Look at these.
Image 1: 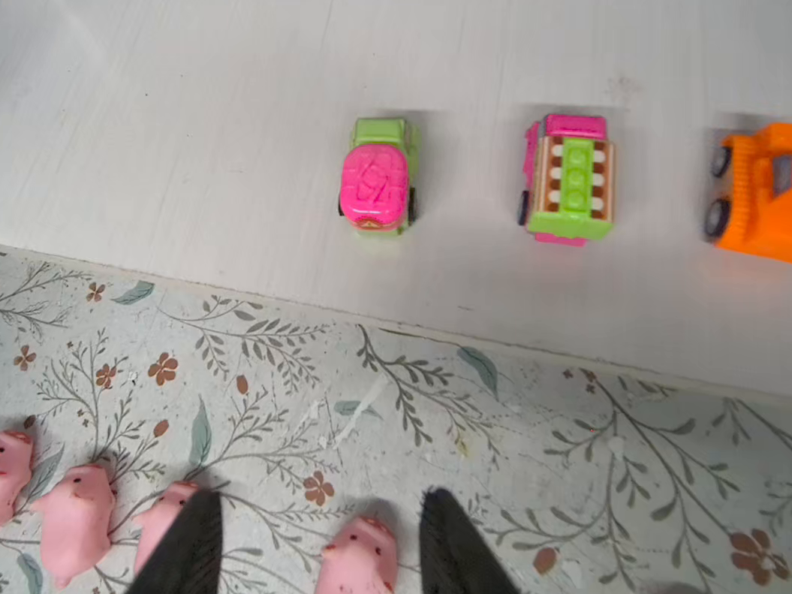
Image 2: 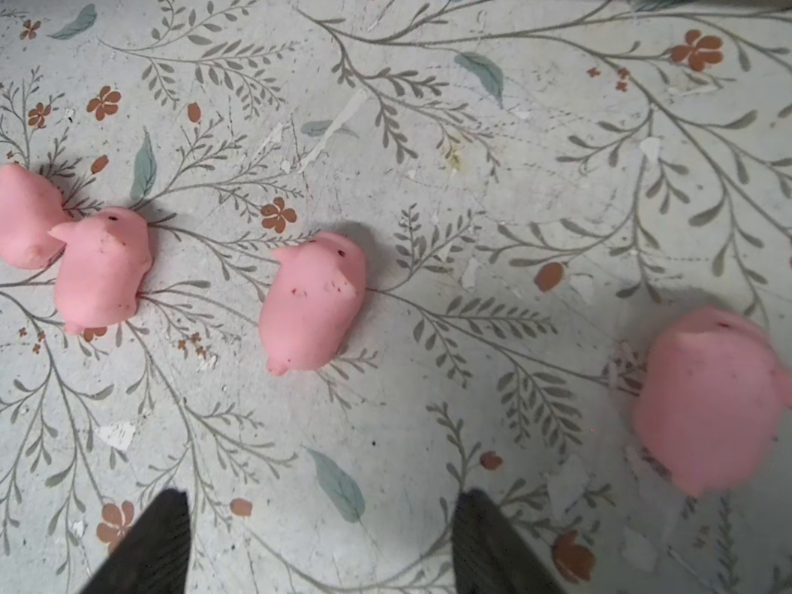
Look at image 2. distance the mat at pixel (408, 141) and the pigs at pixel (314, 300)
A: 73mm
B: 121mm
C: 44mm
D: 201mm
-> A
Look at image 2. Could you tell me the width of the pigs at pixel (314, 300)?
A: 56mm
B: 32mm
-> B
